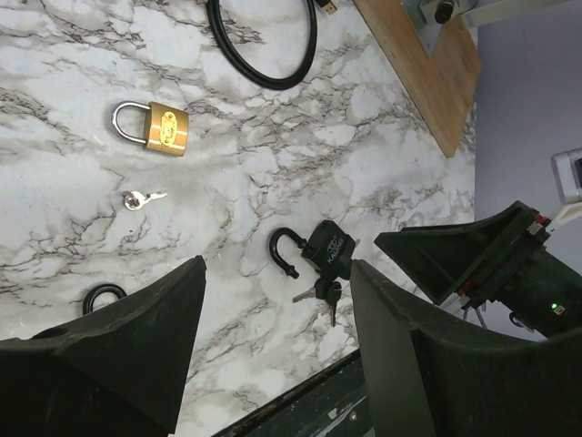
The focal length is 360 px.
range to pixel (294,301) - 40 centimetres
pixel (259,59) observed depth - 35 centimetres
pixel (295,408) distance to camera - 42 centimetres
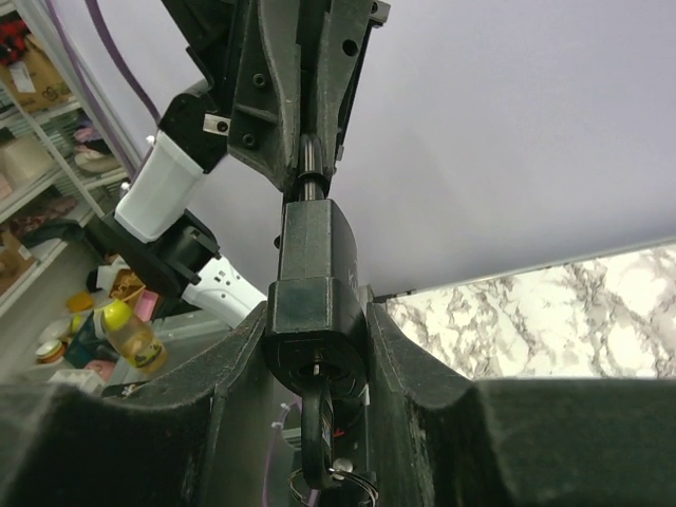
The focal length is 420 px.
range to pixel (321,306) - 11 centimetres
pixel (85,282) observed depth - 254 centimetres
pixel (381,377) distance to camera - 9 centimetres
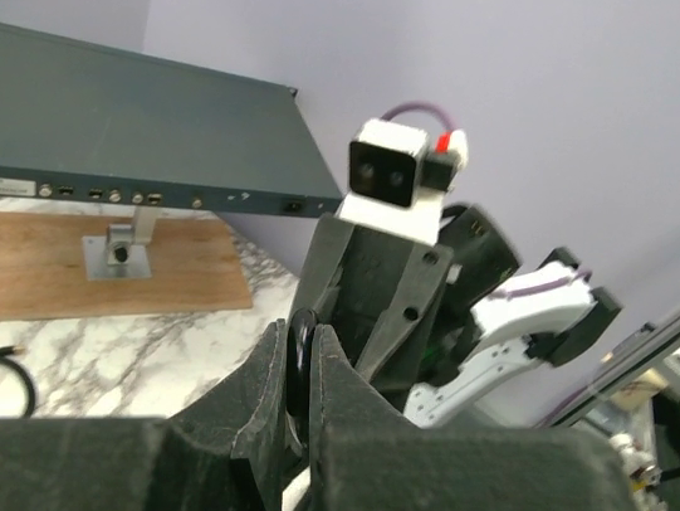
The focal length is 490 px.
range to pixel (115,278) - 80 centimetres
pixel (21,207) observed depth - 84 centimetres
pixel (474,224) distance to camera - 35 centimetres
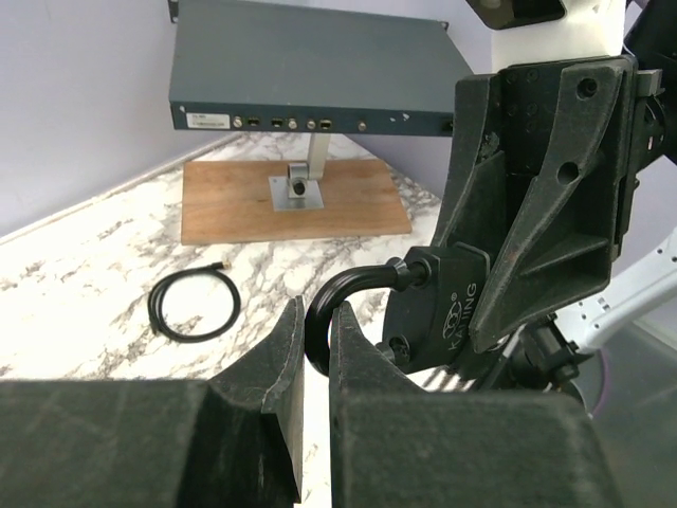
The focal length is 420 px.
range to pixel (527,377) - 63 centimetres
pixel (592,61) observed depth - 17 centimetres
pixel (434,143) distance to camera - 90 centimetres
